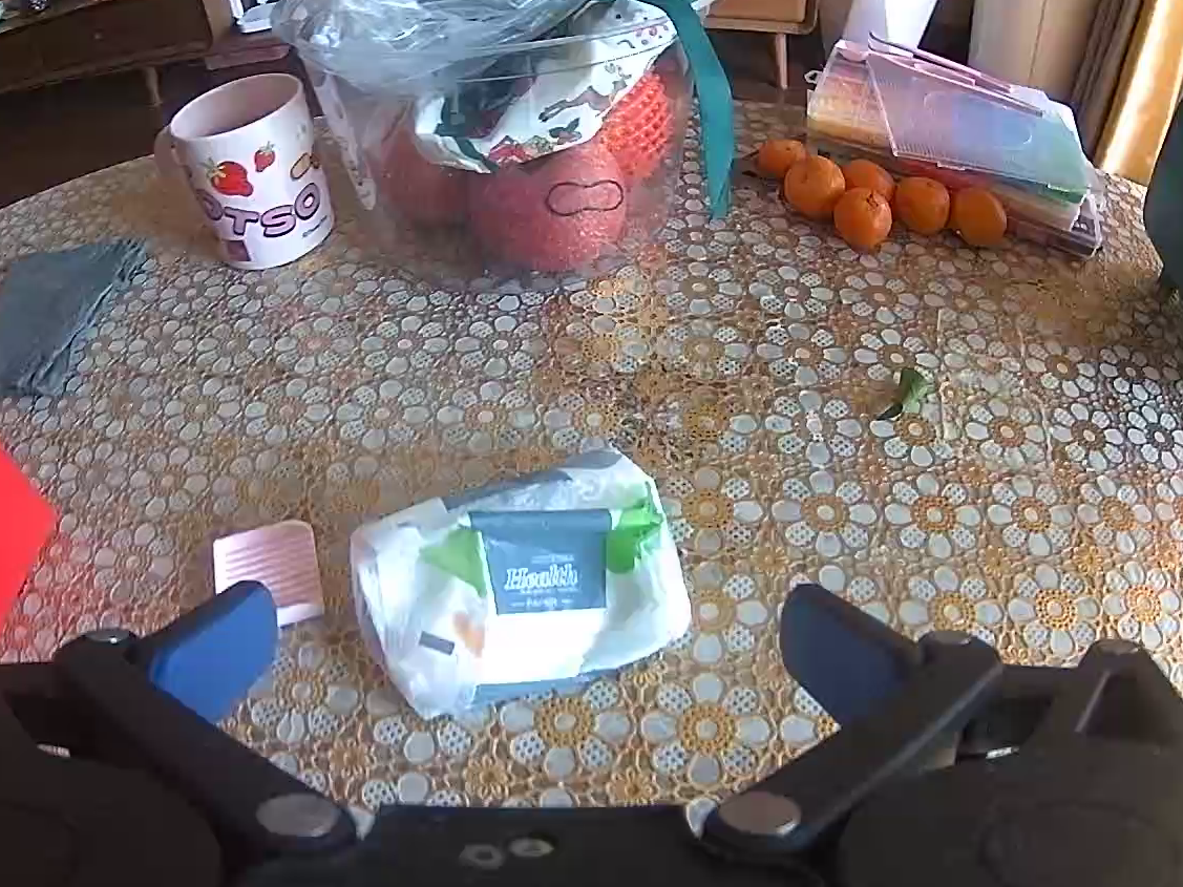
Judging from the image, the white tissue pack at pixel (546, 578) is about 11.0cm long.
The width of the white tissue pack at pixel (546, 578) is 7.1cm.
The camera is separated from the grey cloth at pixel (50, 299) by 43.2cm.
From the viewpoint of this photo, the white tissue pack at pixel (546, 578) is 25.0cm away.
